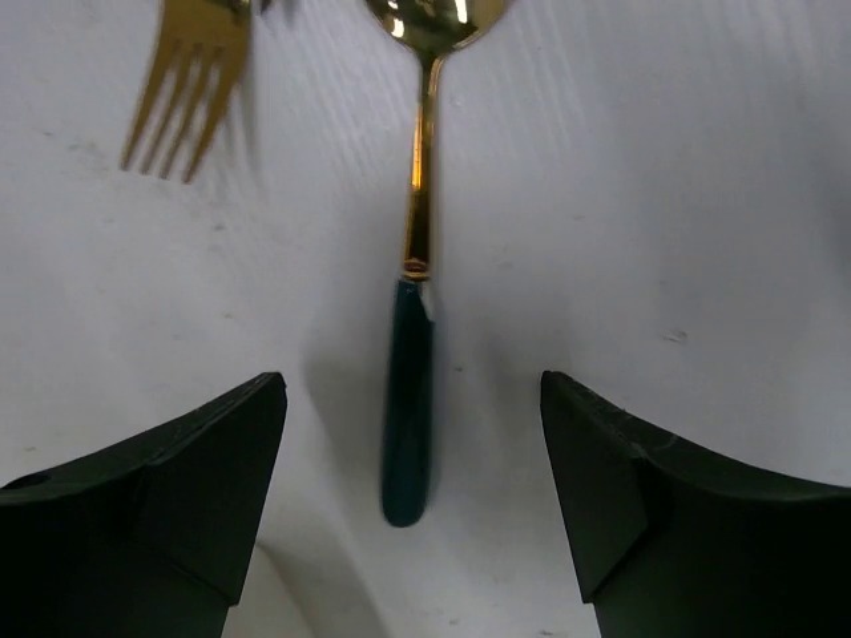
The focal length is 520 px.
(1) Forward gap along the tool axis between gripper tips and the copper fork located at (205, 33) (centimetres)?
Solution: 5.7
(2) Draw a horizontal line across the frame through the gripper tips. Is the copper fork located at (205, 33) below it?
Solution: no
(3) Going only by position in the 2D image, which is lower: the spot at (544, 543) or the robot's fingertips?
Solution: the spot at (544, 543)
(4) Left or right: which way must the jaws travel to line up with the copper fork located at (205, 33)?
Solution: left
